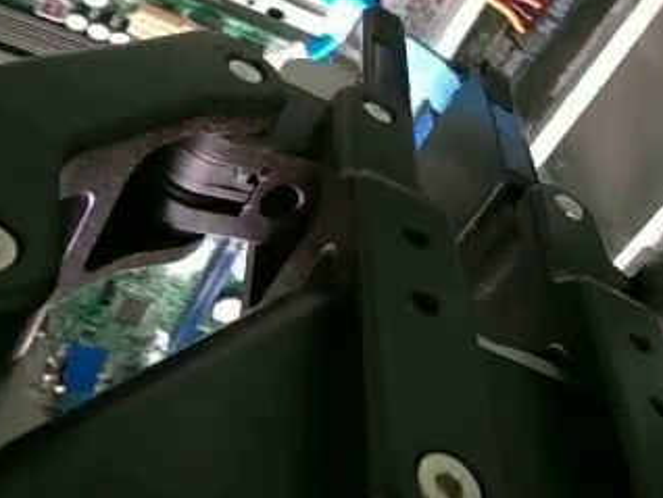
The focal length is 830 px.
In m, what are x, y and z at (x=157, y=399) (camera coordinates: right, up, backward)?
(-0.014, -0.012, -0.072)

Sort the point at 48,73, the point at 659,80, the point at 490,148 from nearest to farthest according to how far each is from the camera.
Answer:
the point at 48,73
the point at 490,148
the point at 659,80

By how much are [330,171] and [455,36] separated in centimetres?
12.0

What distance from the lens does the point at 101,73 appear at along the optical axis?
0.310 ft

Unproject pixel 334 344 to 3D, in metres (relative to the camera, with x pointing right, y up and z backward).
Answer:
(0.000, -0.010, -0.086)

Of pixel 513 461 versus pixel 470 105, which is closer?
pixel 513 461

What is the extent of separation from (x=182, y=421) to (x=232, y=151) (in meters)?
0.043

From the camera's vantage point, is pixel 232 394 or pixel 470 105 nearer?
pixel 232 394

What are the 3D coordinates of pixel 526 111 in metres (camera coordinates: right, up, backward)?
(0.054, 0.038, -0.222)

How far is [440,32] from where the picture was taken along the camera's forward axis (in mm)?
216

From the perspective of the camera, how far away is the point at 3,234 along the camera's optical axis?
0.234 feet

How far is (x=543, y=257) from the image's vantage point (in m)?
0.109

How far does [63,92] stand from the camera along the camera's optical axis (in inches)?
3.51

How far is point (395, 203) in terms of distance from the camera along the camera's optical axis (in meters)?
0.097

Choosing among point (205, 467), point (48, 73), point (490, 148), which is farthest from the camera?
point (490, 148)

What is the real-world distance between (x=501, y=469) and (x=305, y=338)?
24mm

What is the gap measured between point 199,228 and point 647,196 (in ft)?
0.660

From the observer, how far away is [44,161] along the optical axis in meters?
0.080

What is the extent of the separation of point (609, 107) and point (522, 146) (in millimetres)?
194

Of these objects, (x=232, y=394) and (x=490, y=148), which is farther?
(x=490, y=148)

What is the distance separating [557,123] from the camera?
8.77 inches

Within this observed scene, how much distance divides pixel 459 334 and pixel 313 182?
1.45 inches

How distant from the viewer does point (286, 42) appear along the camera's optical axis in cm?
35.5
